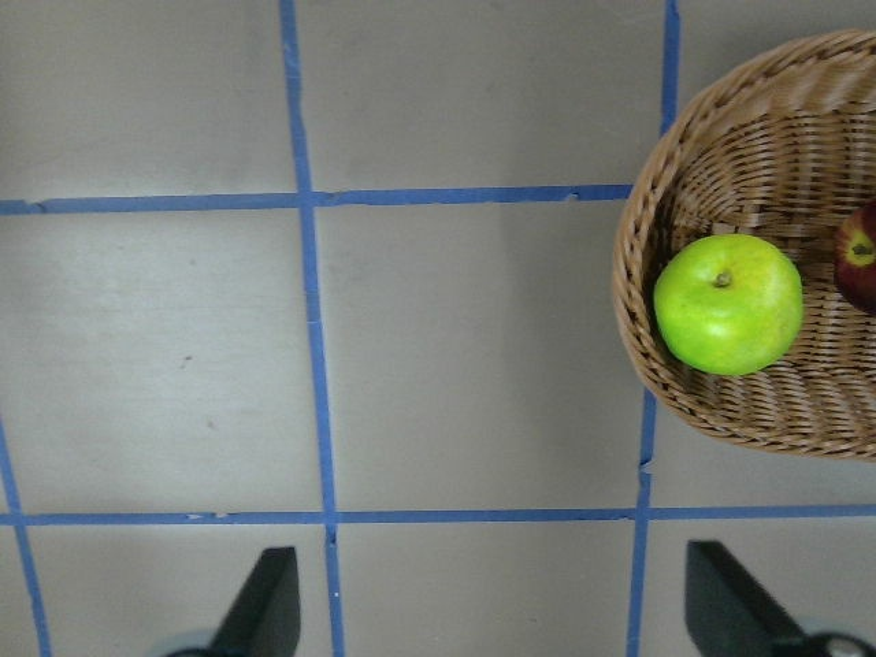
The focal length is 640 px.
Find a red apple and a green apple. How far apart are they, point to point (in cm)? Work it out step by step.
Red apple: pixel (856, 233), depth ≈ 38.1 cm
Green apple: pixel (728, 294), depth ≈ 35.9 cm
Difference in the image plane ≈ 9.5 cm
Depth difference = 38.1 − 35.9 = 2.2 cm
Distance = √(difference in the image plane² + depth difference²) = √(9.5² + 2.2²) = 9.8 cm
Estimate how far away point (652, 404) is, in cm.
45.8
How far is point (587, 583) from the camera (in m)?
0.499
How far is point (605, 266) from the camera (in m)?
0.432
